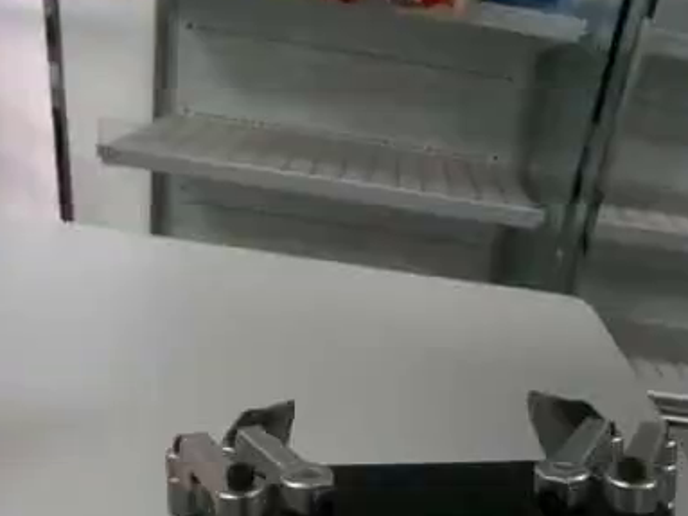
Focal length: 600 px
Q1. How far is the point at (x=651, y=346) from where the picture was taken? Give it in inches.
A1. The depth is 56.3 in.

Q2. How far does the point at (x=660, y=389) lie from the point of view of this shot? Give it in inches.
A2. Estimated at 49.2 in.

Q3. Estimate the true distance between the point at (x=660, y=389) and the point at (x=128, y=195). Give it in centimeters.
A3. It's about 129.8 cm.

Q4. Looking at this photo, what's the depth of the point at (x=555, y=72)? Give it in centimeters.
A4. Around 126.3 cm.

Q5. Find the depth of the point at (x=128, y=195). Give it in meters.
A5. 1.455 m.

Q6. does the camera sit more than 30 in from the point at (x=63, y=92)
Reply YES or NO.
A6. YES

